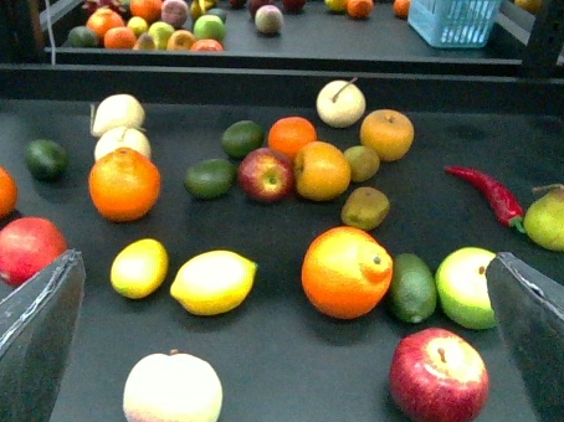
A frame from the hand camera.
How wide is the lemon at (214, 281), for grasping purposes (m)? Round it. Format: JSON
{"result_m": 0.08}
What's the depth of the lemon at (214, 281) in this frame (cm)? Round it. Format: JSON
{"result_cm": 53}
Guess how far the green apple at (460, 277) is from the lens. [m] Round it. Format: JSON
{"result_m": 0.53}
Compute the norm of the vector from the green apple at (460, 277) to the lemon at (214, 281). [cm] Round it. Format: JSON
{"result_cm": 26}
